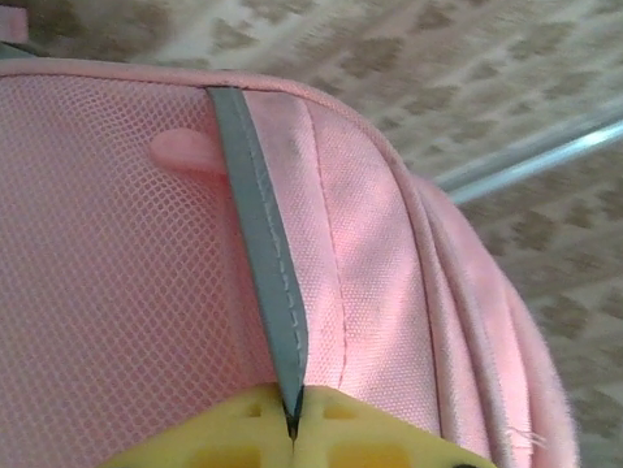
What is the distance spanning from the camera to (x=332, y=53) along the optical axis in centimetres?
50.7

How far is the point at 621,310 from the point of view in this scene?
29.53 inches

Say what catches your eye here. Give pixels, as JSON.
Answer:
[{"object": "pink mesh panel", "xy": [57, 303]}, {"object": "grey strap", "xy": [260, 237]}]

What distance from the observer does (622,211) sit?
76.4 cm

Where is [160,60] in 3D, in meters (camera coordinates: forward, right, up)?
(0.458, -0.140, 0.161)

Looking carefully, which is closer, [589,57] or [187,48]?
[187,48]

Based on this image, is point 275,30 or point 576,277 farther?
point 576,277

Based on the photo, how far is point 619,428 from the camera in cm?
73.4

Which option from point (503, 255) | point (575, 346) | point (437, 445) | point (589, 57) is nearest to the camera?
point (437, 445)

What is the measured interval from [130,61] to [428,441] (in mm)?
459

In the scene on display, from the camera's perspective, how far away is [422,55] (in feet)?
1.785

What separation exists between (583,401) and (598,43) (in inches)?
19.64

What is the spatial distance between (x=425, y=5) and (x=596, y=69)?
1.011 feet

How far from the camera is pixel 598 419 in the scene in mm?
750

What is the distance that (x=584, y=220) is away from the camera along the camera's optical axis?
79.3cm

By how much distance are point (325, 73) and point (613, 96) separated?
0.462 m

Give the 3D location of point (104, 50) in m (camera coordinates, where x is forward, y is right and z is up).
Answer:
(0.428, -0.181, 0.161)

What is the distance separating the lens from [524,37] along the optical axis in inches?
21.71
